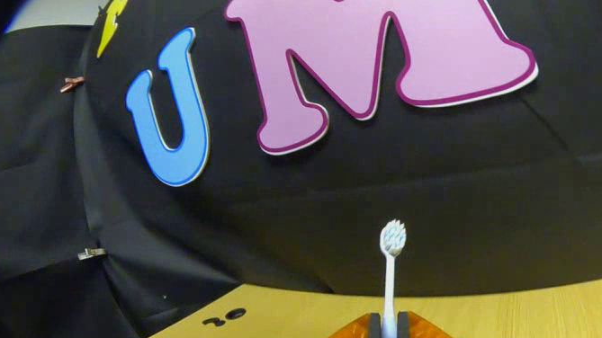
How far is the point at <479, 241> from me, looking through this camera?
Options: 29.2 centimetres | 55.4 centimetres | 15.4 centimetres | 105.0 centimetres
29.2 centimetres
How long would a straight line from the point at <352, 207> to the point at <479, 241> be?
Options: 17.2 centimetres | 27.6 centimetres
17.2 centimetres
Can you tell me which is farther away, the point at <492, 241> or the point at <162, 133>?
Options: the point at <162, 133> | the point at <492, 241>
the point at <162, 133>
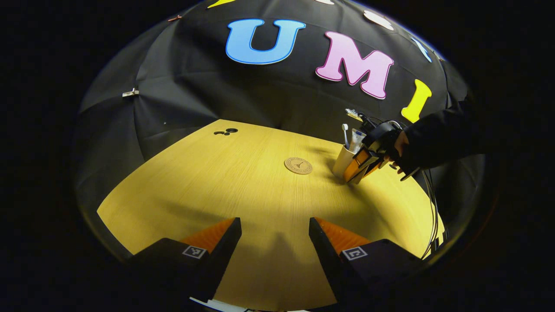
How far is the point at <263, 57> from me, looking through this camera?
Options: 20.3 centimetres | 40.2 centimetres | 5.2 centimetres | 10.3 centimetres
40.2 centimetres
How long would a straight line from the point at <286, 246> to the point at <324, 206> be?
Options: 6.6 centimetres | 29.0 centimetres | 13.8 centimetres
13.8 centimetres
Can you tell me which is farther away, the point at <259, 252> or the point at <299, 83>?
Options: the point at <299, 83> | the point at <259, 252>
the point at <299, 83>
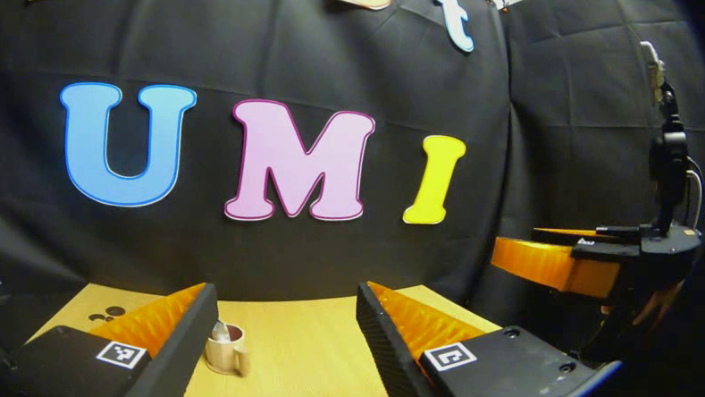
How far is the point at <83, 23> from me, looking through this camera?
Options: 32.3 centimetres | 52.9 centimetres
32.3 centimetres
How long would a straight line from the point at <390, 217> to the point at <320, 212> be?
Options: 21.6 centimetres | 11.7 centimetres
21.6 centimetres
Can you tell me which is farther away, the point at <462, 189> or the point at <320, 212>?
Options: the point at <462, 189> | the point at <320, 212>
the point at <462, 189>
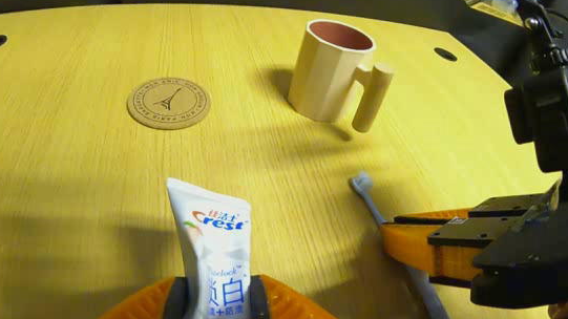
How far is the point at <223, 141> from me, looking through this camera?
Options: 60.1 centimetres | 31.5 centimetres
31.5 centimetres
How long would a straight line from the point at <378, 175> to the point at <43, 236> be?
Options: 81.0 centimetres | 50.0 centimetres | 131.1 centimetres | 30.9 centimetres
30.9 centimetres
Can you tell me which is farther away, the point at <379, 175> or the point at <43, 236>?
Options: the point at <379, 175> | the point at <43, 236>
the point at <379, 175>
